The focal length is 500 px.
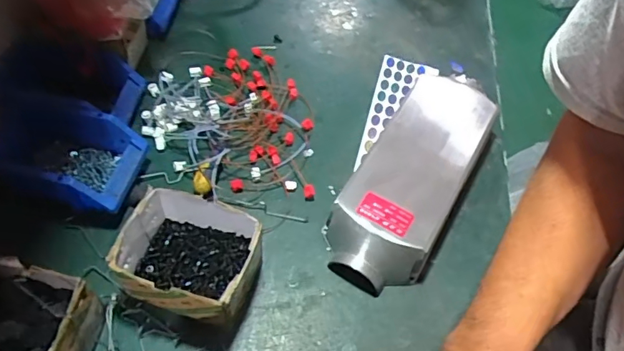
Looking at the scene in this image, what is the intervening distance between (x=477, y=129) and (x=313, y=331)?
363 mm

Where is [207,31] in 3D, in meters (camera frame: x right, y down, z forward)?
(-0.191, -0.262, 0.911)

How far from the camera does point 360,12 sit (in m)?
0.952

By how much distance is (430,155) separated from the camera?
2.215 feet

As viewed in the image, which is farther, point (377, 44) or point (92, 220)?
point (377, 44)

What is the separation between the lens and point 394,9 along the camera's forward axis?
0.972 metres

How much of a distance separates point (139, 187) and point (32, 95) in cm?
19.8

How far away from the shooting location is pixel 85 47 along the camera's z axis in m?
0.706

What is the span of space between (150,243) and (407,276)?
1.076 ft

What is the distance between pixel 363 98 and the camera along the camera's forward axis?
828 mm

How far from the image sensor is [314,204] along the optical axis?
2.306ft

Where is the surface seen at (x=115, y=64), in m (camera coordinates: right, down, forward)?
(-0.293, -0.165, 0.743)

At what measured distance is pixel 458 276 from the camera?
2.155 ft

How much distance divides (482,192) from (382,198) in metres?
0.183

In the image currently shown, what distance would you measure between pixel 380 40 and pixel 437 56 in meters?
0.107

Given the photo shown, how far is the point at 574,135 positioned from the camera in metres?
0.380

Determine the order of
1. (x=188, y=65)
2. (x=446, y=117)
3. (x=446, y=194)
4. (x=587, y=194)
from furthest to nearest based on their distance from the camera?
(x=188, y=65)
(x=446, y=117)
(x=446, y=194)
(x=587, y=194)

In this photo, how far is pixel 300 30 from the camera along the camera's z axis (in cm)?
91.6

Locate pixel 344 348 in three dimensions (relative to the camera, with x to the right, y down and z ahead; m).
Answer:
(0.038, 0.207, 0.597)

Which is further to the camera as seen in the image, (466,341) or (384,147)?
(384,147)

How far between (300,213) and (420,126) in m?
0.210

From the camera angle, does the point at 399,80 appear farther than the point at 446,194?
Yes

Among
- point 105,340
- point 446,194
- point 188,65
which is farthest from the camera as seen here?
point 188,65
